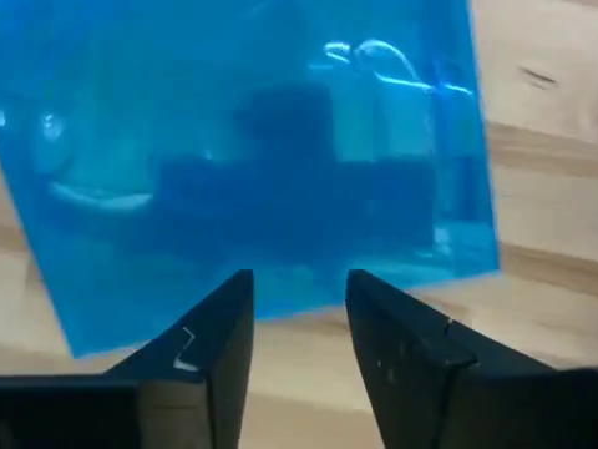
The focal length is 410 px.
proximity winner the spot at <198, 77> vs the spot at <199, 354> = the spot at <199, 354>
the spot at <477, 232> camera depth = 17.3 centimeters
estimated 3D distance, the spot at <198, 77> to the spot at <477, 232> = 12.9 centimeters
